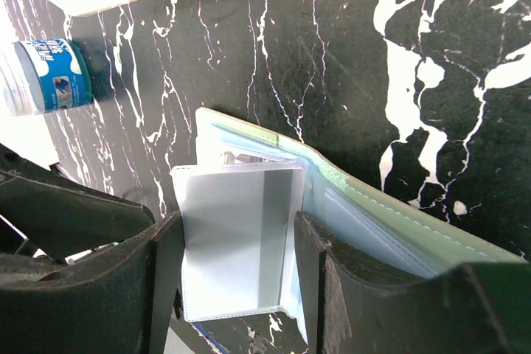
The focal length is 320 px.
From the end effector fingertips to the blue-and-white container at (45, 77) it is 24 cm.
